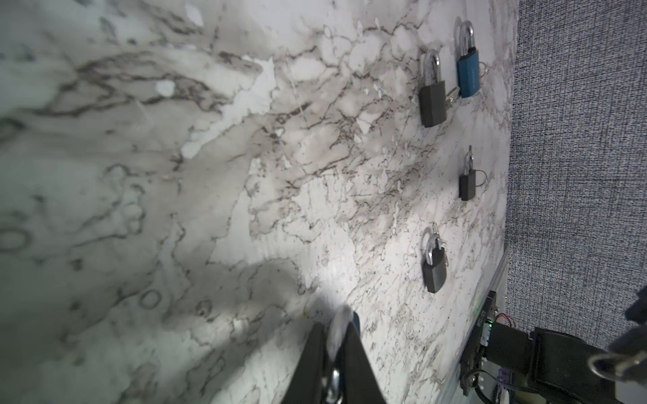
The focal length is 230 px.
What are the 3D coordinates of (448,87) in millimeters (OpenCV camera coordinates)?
(111, -109, 219)

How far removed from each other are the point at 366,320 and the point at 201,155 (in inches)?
5.22

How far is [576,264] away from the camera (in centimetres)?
52.7

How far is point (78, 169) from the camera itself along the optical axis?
0.181ft

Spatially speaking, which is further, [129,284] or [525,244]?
[525,244]

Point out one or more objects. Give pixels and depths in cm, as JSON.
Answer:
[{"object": "rounded grey padlock", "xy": [435, 274], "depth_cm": 20.5}, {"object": "small grey padlock", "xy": [467, 187], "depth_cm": 26.3}, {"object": "large grey padlock", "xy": [433, 104], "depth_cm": 17.4}]

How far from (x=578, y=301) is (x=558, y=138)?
0.370 metres

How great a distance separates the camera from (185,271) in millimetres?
73

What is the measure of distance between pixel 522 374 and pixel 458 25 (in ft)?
1.485

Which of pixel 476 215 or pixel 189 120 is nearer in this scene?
pixel 189 120

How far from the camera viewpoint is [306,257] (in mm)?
109

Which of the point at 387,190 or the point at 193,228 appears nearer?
the point at 193,228

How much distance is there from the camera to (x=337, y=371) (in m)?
0.068

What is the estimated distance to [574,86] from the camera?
0.461 meters

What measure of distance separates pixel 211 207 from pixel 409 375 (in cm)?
22.6

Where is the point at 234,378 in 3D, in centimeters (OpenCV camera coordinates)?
(-3.9, 6.2, 8.8)

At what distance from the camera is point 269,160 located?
3.60 inches

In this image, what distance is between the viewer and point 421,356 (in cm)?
22.6
